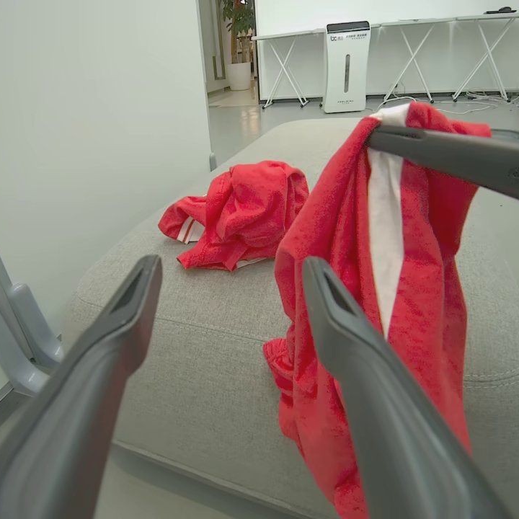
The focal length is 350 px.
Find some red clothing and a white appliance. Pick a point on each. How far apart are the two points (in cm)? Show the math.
Red clothing: pixel (238, 218), depth ≈ 34.9 cm
White appliance: pixel (347, 34), depth ≈ 260.3 cm
Difference across the image ≈ 183.4 cm
Depth difference = 260.3 - 34.9 = 225.4 cm
Distance = √(difference across the image² + depth difference²) = √(183.4² + 225.4²) = 290.6 cm
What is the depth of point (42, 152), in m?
0.647
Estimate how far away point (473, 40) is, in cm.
236.9
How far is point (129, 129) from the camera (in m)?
0.865
